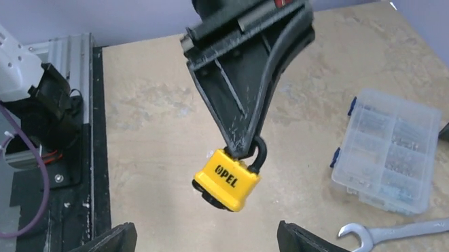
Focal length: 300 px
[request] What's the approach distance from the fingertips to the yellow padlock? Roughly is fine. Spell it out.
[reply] Nine centimetres
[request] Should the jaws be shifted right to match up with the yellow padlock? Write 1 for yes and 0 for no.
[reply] 1
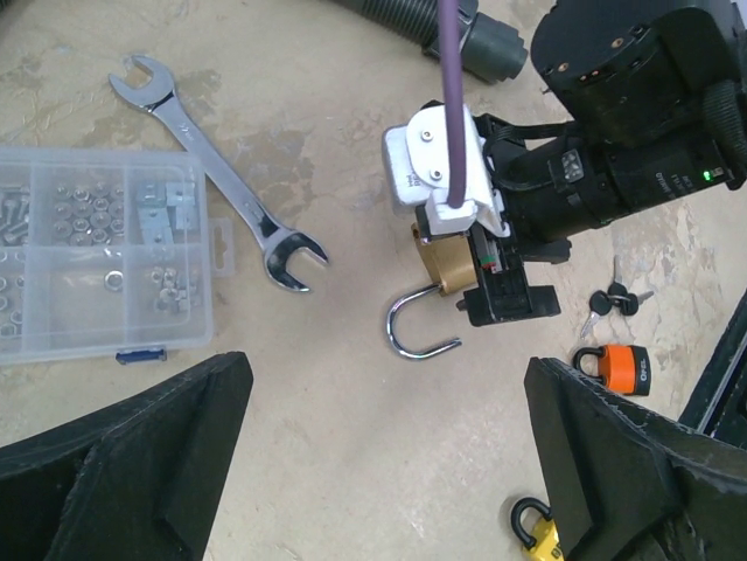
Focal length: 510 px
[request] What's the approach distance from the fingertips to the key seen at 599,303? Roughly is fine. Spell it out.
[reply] Twenty-three centimetres
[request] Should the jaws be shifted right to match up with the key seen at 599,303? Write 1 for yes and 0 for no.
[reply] 1
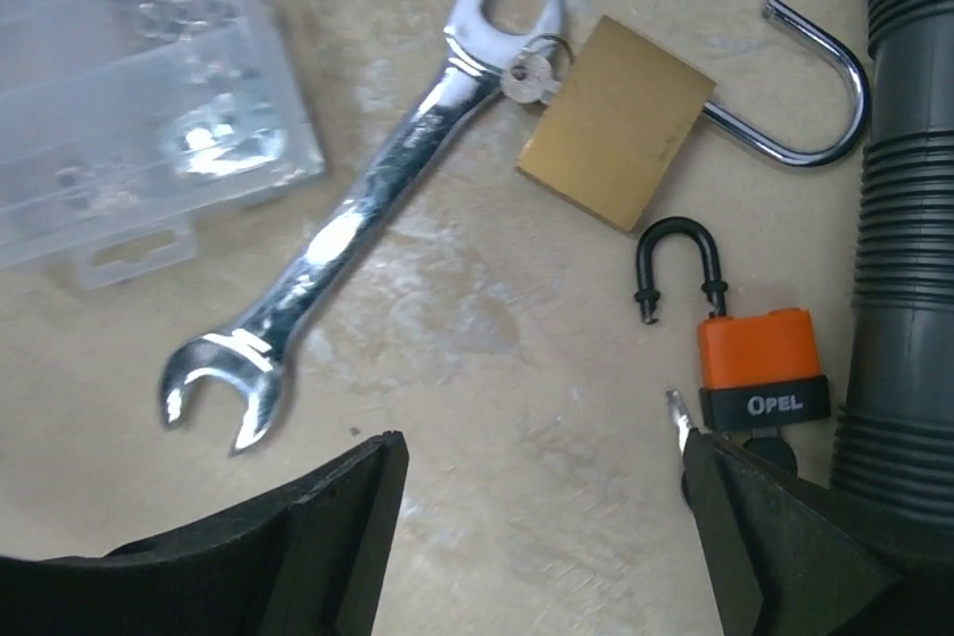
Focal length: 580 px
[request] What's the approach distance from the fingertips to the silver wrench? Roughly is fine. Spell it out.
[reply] Eight centimetres
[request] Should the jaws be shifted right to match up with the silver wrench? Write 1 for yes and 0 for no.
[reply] 0
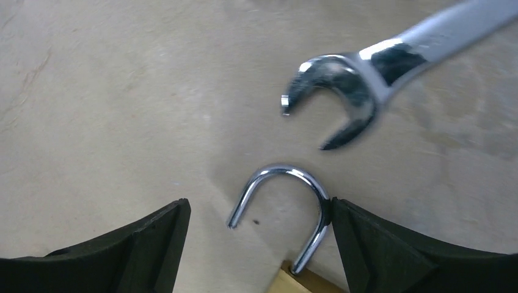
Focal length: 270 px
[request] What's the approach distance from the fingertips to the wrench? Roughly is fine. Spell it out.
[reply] Four centimetres
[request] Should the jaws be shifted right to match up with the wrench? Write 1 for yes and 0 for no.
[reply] 1
